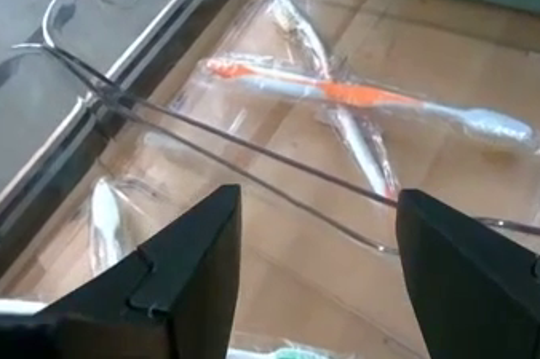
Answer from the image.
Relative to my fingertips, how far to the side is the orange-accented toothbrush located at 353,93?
right 3.2 centimeters
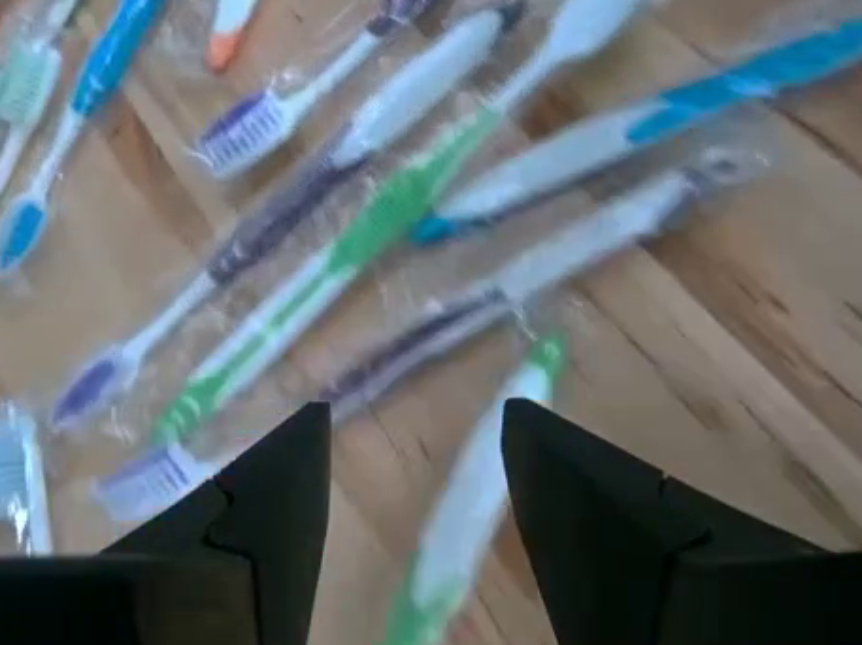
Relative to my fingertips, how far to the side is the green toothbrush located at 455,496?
right 1.0 centimeters
